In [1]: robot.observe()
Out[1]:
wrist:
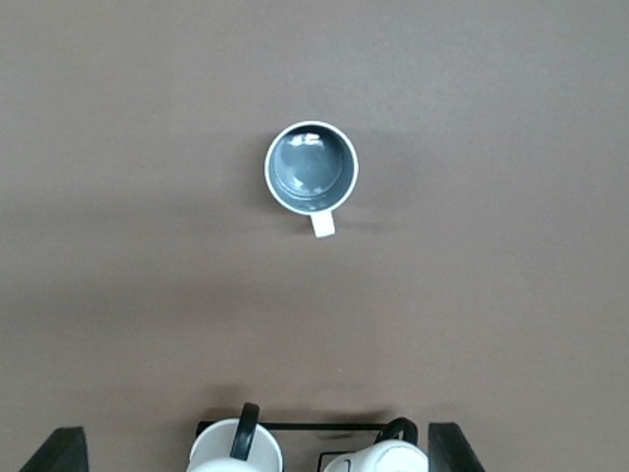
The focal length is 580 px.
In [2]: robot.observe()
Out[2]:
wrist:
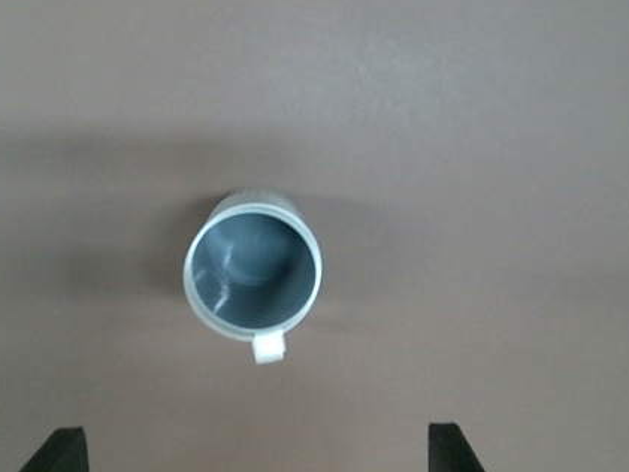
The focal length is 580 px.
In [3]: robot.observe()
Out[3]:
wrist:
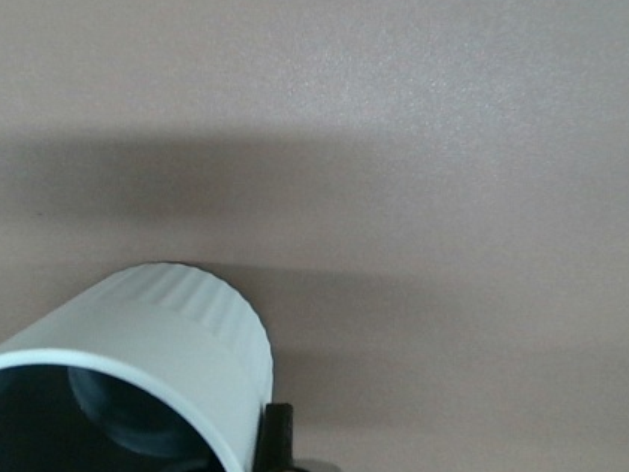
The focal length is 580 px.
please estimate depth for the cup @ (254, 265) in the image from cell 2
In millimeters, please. 443 mm
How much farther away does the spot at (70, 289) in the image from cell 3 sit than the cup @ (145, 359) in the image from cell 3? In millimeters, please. 76 mm
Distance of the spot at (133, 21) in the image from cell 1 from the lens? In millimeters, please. 570 mm
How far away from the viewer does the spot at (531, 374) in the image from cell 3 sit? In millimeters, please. 209 mm
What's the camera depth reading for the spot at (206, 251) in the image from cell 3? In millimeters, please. 198 mm
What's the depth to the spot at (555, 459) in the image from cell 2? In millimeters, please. 503 mm
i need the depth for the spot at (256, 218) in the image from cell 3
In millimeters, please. 196 mm
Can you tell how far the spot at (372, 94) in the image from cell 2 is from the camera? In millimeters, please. 423 mm
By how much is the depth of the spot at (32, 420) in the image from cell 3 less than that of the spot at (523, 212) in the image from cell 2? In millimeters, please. 278 mm
